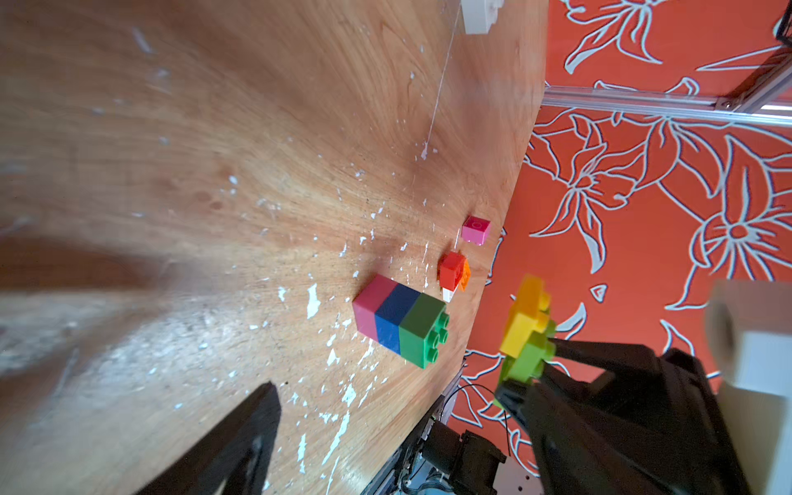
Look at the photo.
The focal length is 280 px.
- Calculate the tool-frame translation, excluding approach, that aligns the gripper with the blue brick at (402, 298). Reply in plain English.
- In the gripper's frame, pointing the fingers straight at the blue brick at (402, 298) calls for a shift of 0.002 m to the right and 0.033 m down.
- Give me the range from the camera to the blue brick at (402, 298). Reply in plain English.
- I'd estimate 0.193 m.
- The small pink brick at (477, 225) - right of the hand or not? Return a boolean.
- True
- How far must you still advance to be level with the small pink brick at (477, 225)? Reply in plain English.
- About 0.287 m, forward only.
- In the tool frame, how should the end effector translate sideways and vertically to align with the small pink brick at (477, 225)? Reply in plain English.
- Shift 0.106 m to the right and 0.069 m down.
